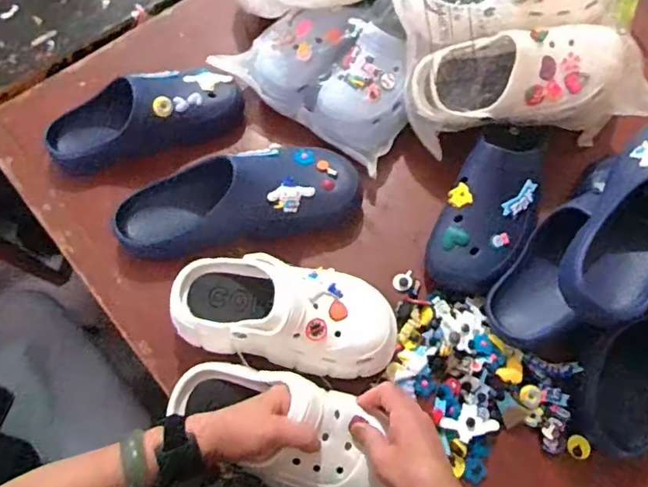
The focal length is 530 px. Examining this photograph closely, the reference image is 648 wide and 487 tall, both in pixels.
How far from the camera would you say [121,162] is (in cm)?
69.3

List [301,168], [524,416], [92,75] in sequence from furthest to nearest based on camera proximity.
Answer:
[92,75] > [301,168] > [524,416]

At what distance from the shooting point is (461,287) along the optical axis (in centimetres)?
62.8

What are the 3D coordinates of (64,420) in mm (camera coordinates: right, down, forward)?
(-490, 333, 1019)

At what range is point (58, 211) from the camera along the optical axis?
0.707m

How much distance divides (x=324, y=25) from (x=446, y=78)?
0.184 meters

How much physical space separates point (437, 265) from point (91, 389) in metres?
0.758

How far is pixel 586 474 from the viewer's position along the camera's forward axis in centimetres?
57.3

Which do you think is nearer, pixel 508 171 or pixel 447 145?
pixel 508 171

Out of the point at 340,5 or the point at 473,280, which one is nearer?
the point at 473,280

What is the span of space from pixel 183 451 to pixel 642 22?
0.936 meters

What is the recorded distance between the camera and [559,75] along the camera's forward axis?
616 mm

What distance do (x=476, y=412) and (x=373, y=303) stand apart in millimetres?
167

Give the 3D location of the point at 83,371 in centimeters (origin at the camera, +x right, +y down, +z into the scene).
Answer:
(-46.4, 24.6, 103.9)

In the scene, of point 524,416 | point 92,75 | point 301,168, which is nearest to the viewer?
point 524,416

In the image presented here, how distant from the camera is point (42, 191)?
73.2 cm

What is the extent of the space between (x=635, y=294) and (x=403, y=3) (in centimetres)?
45.0

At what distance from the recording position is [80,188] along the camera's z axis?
70.2 centimetres

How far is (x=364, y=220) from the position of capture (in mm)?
706

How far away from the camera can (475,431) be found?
0.577 m

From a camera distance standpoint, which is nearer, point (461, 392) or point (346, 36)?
point (461, 392)

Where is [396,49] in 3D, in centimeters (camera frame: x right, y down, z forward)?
(9.6, -25.5, 68.6)

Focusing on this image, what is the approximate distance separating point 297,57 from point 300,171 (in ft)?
0.533
